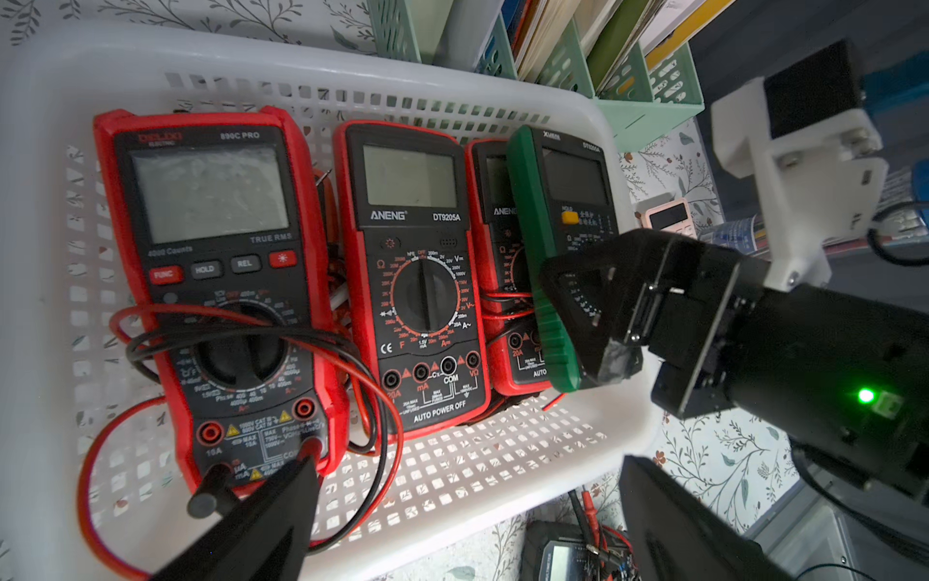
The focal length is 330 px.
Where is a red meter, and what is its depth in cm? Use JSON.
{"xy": [417, 331], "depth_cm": 20.4}
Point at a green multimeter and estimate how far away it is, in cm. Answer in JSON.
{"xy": [559, 178], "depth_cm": 23.6}
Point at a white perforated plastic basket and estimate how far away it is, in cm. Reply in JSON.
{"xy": [475, 475], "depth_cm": 21.1}
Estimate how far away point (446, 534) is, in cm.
17.5
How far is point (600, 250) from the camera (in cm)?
18.1
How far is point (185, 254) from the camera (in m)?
0.146
